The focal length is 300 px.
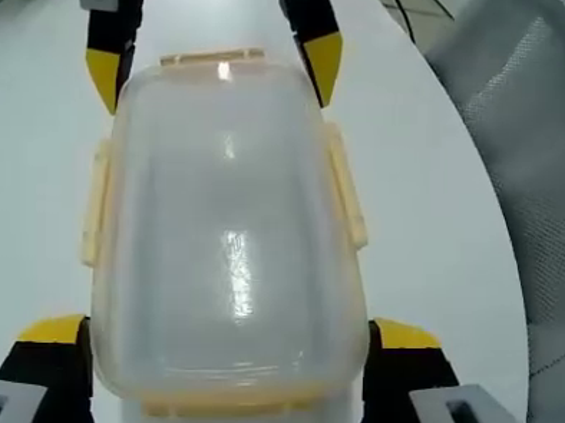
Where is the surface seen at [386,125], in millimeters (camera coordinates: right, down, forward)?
(91, -71, 243)

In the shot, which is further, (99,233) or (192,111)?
(192,111)

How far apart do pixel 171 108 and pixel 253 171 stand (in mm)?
52

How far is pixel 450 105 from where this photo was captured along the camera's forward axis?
26.5 cm

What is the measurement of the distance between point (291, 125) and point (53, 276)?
18.7cm

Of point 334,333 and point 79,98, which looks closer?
point 334,333

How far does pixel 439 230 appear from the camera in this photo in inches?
8.21

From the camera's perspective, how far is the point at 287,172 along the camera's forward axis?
0.12 meters

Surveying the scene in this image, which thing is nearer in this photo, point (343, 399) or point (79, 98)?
point (343, 399)

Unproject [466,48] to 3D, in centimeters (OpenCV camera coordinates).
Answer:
(21.6, -17.0, 25.7)

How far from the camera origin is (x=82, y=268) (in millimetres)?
171

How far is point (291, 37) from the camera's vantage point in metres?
0.28

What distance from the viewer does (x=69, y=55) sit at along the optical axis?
25.3cm

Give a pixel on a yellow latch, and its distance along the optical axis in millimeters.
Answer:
[235,400], 90 millimeters

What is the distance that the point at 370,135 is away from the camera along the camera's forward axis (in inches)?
9.29

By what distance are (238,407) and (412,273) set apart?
14.8 centimetres

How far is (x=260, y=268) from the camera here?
0.11 metres

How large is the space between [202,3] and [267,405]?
397 mm

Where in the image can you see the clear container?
(228,234)
